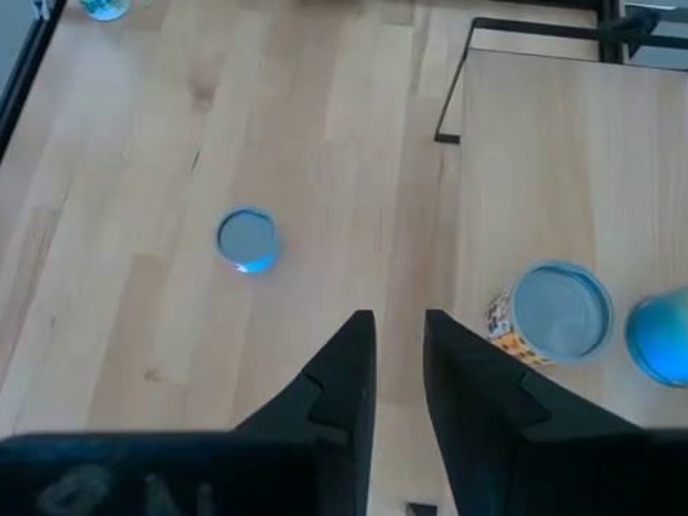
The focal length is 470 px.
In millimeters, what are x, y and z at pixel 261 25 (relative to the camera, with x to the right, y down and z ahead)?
(-109, -310, 612)

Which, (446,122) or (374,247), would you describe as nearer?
(374,247)

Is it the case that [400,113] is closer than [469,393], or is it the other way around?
[469,393]

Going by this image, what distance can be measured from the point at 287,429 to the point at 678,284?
390 millimetres

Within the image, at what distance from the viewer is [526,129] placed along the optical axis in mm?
388

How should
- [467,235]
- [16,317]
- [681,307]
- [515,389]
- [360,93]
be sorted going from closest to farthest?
1. [515,389]
2. [681,307]
3. [467,235]
4. [16,317]
5. [360,93]

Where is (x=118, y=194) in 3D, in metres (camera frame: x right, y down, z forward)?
(-0.262, -0.074, 0.537)

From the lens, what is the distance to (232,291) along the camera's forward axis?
501 millimetres

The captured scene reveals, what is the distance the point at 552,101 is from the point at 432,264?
0.200 meters

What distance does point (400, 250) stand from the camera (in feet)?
1.686

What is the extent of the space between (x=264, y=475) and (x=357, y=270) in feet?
1.556

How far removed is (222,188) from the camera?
0.538 meters

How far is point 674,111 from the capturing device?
39.1 cm

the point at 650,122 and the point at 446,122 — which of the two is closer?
the point at 650,122

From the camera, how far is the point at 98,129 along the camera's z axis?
0.565 metres

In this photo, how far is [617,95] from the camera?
0.397m

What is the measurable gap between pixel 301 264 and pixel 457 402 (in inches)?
17.17

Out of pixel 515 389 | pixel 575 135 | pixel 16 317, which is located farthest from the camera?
pixel 16 317

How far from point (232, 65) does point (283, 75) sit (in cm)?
6.7

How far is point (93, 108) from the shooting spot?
1.884ft

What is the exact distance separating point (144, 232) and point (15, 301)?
153 mm

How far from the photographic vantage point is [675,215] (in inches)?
14.31

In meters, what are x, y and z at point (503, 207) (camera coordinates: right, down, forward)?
(0.128, -0.041, 0.367)
